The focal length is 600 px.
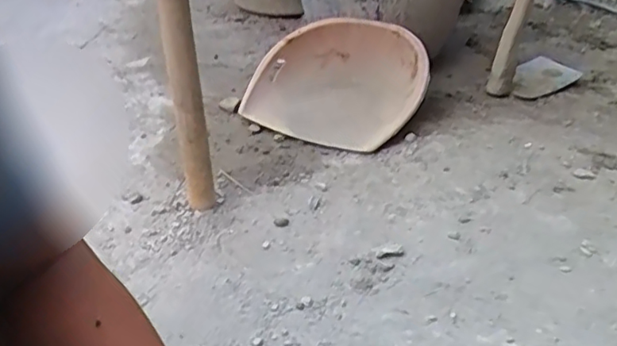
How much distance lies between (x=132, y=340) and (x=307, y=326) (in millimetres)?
553

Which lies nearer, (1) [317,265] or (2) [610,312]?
(2) [610,312]

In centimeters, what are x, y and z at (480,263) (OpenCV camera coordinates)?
(28.6, 15.2, 100.4)

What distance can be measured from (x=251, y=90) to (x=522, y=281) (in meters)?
0.966

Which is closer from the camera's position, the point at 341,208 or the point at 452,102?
the point at 341,208

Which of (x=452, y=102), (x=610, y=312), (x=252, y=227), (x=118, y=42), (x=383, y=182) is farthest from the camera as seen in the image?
(x=118, y=42)

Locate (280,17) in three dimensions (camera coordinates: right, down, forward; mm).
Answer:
(-108, -606, 2336)

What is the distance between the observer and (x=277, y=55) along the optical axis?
173.9cm

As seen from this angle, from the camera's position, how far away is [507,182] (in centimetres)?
121.2

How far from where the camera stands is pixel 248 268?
3.364ft

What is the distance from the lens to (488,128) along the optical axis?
147.0 cm

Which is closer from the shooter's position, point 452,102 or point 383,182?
point 383,182

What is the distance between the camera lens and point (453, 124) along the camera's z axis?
4.906 feet

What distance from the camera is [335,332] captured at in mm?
865

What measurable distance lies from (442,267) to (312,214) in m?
0.292

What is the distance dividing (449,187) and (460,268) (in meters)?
0.279

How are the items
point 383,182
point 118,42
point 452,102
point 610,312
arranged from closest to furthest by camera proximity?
point 610,312, point 383,182, point 452,102, point 118,42

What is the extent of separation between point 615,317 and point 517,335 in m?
0.153

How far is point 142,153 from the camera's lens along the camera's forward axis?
1398mm

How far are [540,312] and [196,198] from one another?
63.7cm

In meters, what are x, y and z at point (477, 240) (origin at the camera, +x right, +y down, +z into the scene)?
(0.301, 0.119, 1.071)

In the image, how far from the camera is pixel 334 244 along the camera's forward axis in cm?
108.7

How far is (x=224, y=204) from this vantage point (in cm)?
121.3
